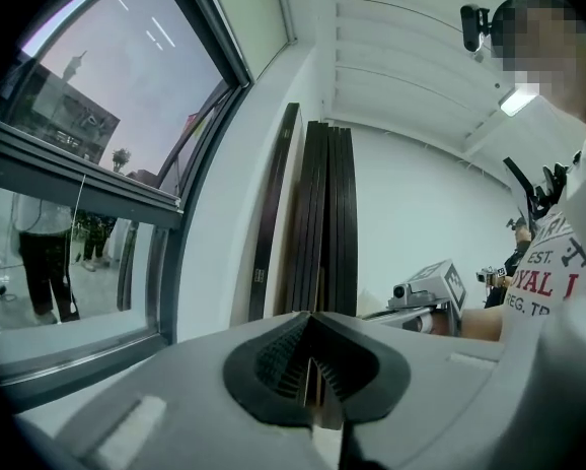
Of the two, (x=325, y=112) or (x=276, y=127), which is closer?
(x=276, y=127)

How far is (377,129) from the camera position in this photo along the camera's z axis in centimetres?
153.5

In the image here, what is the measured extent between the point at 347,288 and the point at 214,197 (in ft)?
2.238

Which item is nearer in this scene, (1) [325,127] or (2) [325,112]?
(1) [325,127]

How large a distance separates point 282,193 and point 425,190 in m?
1.709

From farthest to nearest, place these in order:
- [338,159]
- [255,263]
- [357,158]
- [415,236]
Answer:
[357,158]
[415,236]
[338,159]
[255,263]

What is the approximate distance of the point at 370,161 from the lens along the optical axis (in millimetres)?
1497

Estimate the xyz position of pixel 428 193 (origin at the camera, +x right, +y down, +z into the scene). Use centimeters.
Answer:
(150.6, -48.4, 131.6)

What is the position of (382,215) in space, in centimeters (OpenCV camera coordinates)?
(90.9, -20.2, 139.7)

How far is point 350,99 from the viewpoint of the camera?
136.5cm

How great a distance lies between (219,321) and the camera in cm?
55.1

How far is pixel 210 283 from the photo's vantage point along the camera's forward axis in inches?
22.60

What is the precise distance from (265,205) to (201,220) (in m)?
0.289

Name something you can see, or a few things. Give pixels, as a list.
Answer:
- thin cord [77, 206]

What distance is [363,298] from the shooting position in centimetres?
128.5

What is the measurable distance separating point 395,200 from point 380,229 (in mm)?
378

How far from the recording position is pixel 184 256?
0.608m

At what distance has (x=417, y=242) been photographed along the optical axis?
1280 mm
